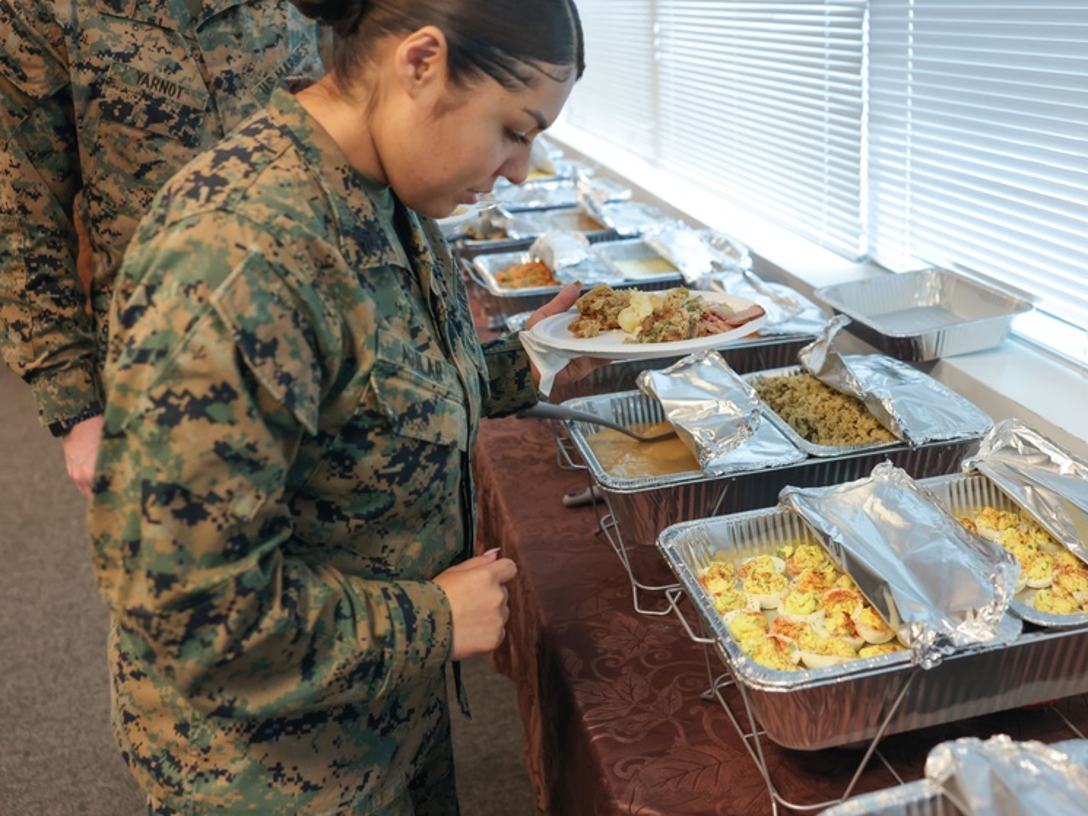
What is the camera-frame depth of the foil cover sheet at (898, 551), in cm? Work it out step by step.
Edges: (781, 492), (995, 638)
Physical size across the view ≈ 21.5 cm
Size in pixels = √((995 - 781)² + (638 - 492)²) = 259 px
Focal length ≈ 1090 px
Depth = focal length × physical size / size in pixels = 1090 × 21.5 / 259 = 90.5 cm
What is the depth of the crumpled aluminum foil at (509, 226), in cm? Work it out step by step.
Edges: (465, 228), (546, 230)
Physical size across the view ≈ 18.6 cm
Size in pixels = √((546 - 465)² + (230 - 228)²) = 81 px
Depth = focal length × physical size / size in pixels = 1090 × 18.6 / 81 = 250.3 cm
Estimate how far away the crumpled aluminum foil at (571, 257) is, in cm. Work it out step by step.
Edges: (547, 231), (612, 285)
Physical size across the view ≈ 15.9 cm
Size in pixels = √((612 - 547)² + (285 - 231)²) = 85 px
Depth = focal length × physical size / size in pixels = 1090 × 15.9 / 85 = 203.9 cm
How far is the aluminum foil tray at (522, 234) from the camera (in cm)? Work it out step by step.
Edges: (450, 244), (602, 224)
Physical size across the view ≈ 35.1 cm
Size in pixels = √((602 - 450)² + (244 - 224)²) = 153 px
Depth = focal length × physical size / size in pixels = 1090 × 35.1 / 153 = 250.1 cm
